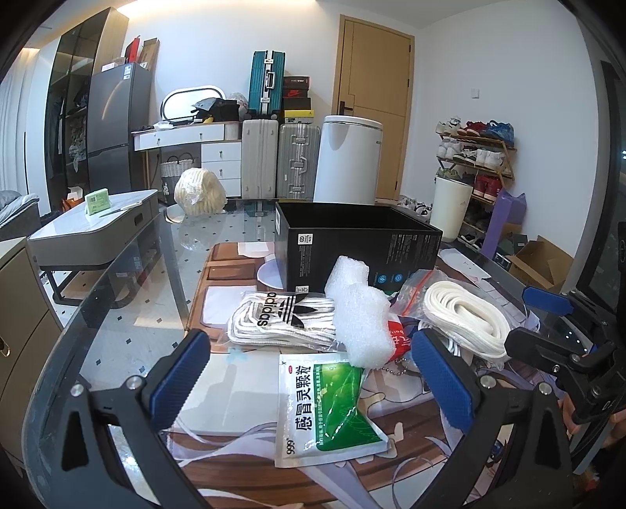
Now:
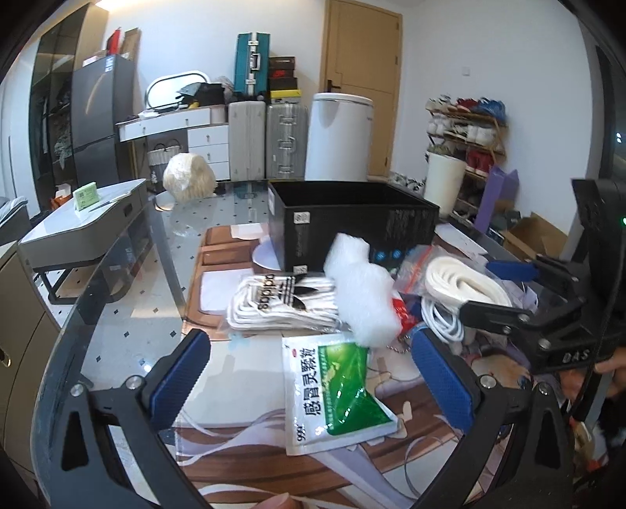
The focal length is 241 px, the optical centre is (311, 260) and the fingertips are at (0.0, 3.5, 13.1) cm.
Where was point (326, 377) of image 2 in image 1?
[320, 395]
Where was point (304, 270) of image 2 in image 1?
[305, 290]
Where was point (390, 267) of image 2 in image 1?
[391, 290]
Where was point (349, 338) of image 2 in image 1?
[345, 358]
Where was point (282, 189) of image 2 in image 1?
[288, 210]
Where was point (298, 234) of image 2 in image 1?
[301, 254]
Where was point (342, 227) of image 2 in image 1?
[344, 250]
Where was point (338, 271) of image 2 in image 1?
[337, 293]
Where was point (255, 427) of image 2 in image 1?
[246, 437]
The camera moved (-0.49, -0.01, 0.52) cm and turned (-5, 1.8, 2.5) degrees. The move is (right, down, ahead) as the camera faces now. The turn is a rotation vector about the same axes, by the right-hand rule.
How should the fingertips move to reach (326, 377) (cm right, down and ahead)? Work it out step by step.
Same point in image 1: (320, 395)
Lens distortion: too large to triangulate
Depth ≈ 13.5 cm
Right of the camera ≈ 0.9 cm
Down from the camera ≈ 7.2 cm
From the fingertips = (right, down, depth) - fingertips = (0.9, 7.2, 13.5) - (0.0, 3.5, 13.1) = (0.9, 3.7, 0.4) cm
Between the fingers? no
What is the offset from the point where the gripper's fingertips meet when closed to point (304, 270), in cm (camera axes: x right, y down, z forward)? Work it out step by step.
Same point in image 1: (305, 290)
Lens distortion: small
With the camera's turn undone = (305, 290) rotated by (5, -1.8, -2.5) degrees = (298, 269)
Parallax in x = 298 - 304 = -6 px, too small to triangulate
Depth ≈ 21.6 cm
Right of the camera = (x - centre x) · depth / focal length = (304 - 311) · 21.6 / 241 = -0.6 cm
Down from the camera = (y - centre y) · depth / focal length = (270 - 260) · 21.6 / 241 = 0.9 cm
From the fingertips = (right, down, depth) - fingertips = (-0.6, 0.9, 21.6) - (0.0, 3.5, 13.1) = (-0.6, -2.6, 8.5) cm
Between the fingers? no
